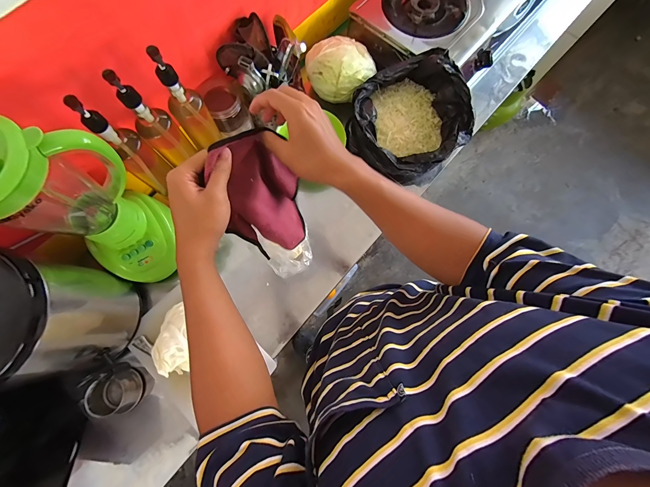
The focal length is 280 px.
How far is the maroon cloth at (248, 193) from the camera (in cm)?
45.8
